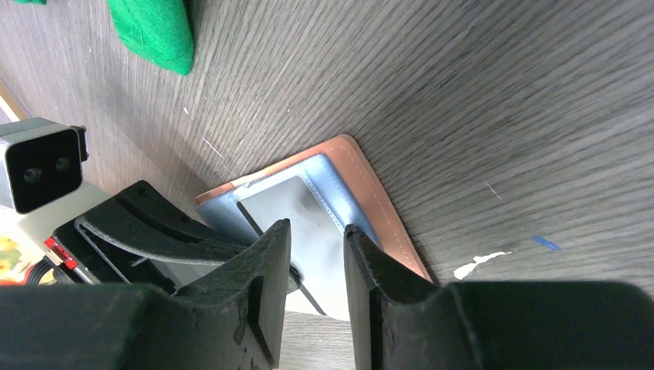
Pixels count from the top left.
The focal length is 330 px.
1. Guess how far point [345, 20] is from the lens. Answer in m. Roughly is fine.
0.10
2. Based on this photo, what's the distance between point [147, 117] and point [62, 228] in m? Roughly is fine.
0.09
3. As seen in the photo, which lies farther from the camera: point [99, 119] or point [289, 253]?
point [99, 119]
4. How far is point [450, 33] from where the picture was taken in m? Roughly is fine.
0.08
5. Which one is farther, camera-wise: point [62, 228] or point [147, 117]?
point [147, 117]
6. Estimate the distance from the camera to point [126, 194]. Answer in m. Roughly is fine.
0.20
7. If I drew a straight line from point [99, 119] to point [345, 20], how long would it be in m? Roughly is fine.
0.27
8. What distance separates point [450, 33] from point [289, 253] in m? Roughly is fine.
0.10
